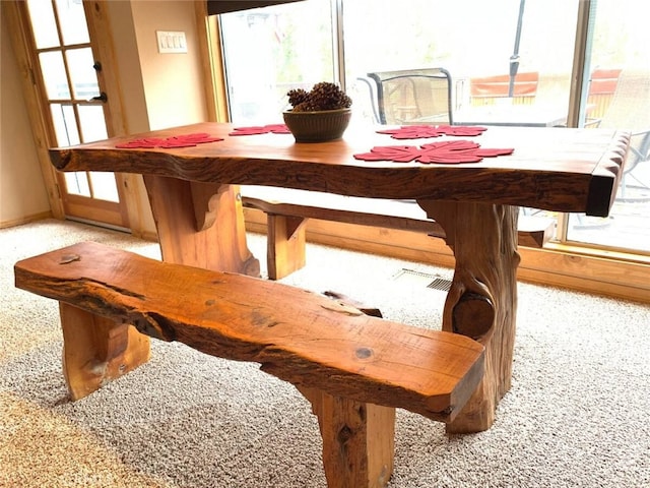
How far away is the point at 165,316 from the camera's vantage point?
48.8 inches

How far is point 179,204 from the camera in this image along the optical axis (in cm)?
211

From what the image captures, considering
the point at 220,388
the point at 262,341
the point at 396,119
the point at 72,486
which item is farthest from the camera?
the point at 396,119

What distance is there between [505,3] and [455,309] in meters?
1.65

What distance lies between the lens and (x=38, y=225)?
12.7 ft

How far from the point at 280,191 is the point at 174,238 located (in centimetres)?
77

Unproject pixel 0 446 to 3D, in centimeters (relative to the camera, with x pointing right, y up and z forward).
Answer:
(-95, -59, 149)

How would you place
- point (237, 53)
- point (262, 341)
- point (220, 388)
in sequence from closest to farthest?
point (262, 341)
point (220, 388)
point (237, 53)

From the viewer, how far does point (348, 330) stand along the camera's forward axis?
1101 millimetres

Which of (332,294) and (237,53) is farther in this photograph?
(237,53)

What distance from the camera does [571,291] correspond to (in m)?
2.35

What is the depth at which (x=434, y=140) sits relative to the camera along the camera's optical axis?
1461mm

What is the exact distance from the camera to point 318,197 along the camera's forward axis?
2.47 m

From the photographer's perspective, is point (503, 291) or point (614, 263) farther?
point (614, 263)

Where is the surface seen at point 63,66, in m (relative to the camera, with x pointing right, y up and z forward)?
(-1.78, 1.20, 3.47)

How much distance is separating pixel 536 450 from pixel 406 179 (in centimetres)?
84

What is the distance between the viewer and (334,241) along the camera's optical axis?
310 cm

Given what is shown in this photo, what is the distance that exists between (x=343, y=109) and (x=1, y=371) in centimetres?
158

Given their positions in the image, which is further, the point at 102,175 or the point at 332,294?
the point at 102,175

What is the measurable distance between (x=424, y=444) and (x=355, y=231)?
168cm

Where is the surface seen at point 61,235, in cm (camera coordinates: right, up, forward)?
(-184, 6, 357)

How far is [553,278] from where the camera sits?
2.42 meters

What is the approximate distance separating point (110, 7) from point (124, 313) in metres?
2.40
